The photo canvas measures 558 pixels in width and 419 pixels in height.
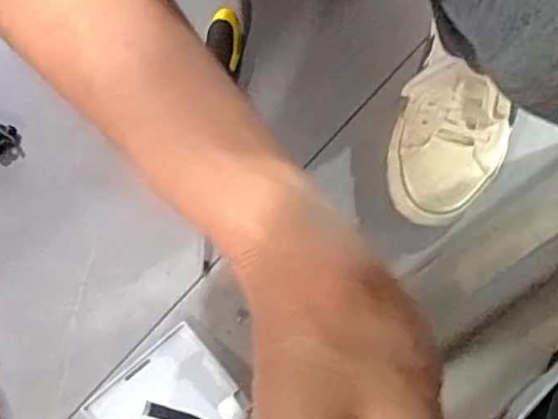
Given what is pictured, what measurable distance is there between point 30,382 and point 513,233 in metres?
0.433

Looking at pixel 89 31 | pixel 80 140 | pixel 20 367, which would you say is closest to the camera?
pixel 89 31

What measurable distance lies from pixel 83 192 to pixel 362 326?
43.2 cm

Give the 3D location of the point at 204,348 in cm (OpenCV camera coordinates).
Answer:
(-6.7, 12.2, 53.7)

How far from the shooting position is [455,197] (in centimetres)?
55.2

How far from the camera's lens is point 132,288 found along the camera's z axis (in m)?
0.544

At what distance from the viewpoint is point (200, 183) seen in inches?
7.97

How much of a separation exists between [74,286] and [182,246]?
104mm

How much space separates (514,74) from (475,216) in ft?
1.196

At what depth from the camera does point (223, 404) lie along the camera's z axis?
0.526 metres

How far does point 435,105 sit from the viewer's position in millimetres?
538

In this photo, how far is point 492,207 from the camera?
58.4 centimetres

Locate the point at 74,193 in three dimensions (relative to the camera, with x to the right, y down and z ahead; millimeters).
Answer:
(-193, -15, 559)

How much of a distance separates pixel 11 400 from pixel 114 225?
0.578 feet

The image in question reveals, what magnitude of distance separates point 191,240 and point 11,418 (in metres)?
0.219

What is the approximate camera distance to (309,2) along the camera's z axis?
23.55 inches

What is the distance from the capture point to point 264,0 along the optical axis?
58.3 centimetres

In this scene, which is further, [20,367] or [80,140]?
[80,140]

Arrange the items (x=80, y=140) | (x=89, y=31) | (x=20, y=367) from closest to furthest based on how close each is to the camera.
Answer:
(x=89, y=31) < (x=20, y=367) < (x=80, y=140)

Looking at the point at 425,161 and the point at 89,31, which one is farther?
the point at 425,161

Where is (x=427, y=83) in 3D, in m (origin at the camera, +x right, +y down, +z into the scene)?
(0.123, -0.106, 0.538)

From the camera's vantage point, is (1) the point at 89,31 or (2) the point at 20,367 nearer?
(1) the point at 89,31

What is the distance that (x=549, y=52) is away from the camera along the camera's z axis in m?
0.214
